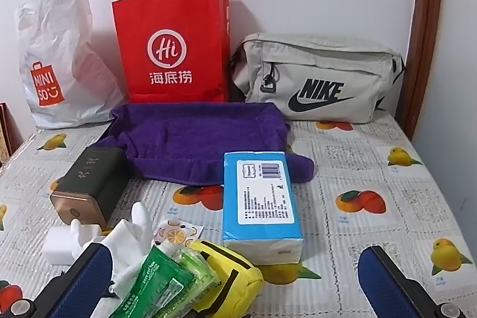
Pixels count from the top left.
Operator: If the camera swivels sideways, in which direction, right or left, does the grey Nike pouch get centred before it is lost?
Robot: right
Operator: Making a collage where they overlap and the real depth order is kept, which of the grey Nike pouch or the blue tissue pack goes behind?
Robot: the grey Nike pouch
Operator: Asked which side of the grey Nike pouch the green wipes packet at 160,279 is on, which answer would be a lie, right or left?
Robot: right
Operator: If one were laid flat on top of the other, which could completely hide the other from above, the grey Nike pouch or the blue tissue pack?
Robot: the grey Nike pouch
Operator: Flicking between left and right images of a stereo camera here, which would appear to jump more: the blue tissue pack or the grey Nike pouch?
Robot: the blue tissue pack
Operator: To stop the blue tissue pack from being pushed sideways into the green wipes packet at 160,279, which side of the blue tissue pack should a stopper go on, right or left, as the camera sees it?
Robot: left
